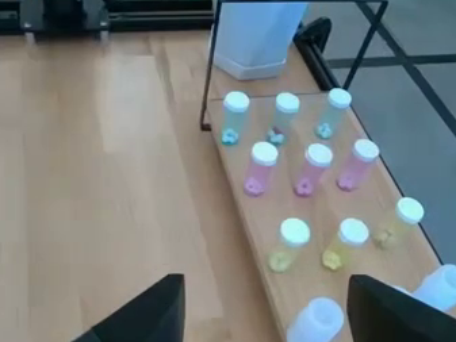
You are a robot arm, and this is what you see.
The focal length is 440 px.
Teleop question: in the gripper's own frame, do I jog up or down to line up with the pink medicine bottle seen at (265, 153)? down
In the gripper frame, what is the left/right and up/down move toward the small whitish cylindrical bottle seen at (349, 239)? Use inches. right by 4.2 inches, down by 4.0 inches
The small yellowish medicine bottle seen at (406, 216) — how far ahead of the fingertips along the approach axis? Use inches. 11.9 inches
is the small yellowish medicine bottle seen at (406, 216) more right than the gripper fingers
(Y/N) Y
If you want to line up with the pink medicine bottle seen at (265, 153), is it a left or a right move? right
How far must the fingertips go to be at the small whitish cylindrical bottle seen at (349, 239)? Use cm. 30.8 centimeters
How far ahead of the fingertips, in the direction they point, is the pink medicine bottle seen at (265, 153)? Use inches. 13.4 inches
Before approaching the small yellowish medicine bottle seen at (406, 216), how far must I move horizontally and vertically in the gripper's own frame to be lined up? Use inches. right by 6.7 inches, down by 3.6 inches
